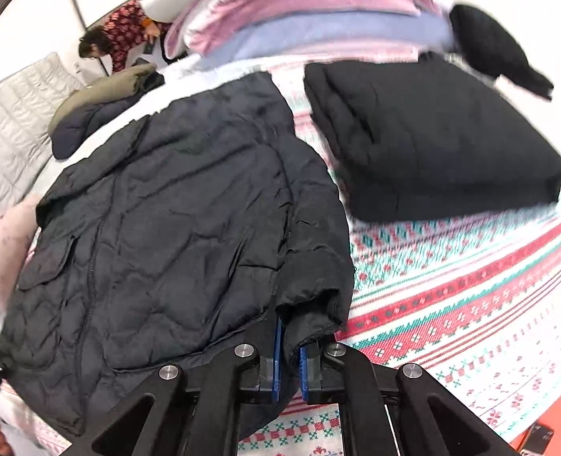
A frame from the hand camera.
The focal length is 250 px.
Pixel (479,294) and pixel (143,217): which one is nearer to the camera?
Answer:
pixel (479,294)
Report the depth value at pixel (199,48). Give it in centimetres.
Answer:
54.1cm
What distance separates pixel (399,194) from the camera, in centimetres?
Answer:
20.6cm
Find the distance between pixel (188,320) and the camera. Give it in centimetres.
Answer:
18.0cm
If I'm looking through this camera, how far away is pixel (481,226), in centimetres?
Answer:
19.1cm
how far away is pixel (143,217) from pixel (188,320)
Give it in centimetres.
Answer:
16.2cm
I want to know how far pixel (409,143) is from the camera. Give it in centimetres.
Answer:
17.6cm
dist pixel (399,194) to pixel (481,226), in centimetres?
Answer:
10.3cm
